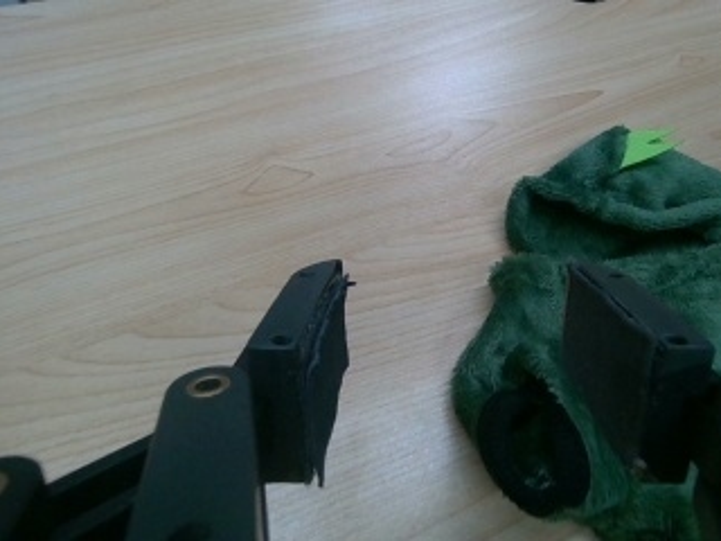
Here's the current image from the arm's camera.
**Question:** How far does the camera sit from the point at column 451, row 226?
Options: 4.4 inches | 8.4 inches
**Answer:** 8.4 inches

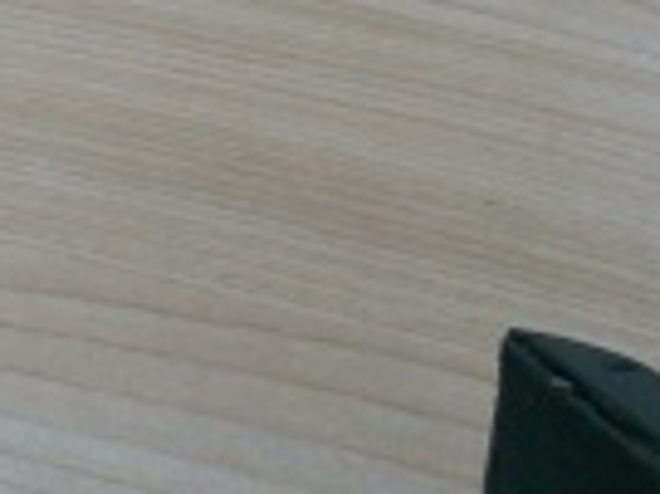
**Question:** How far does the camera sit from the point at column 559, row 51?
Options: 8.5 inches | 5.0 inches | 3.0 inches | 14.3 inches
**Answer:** 8.5 inches

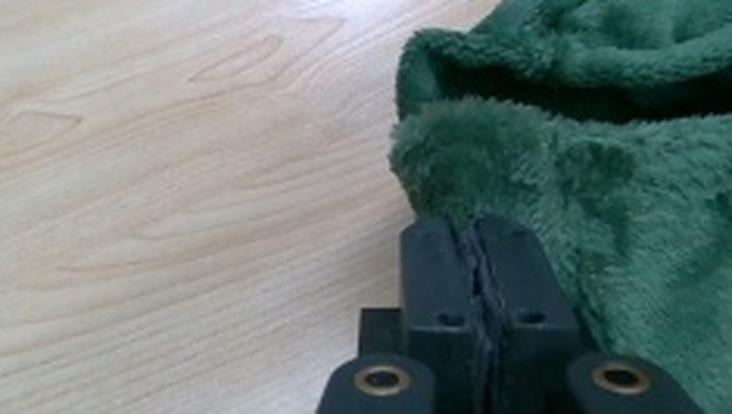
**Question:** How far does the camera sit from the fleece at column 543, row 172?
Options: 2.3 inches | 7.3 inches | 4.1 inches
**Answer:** 4.1 inches

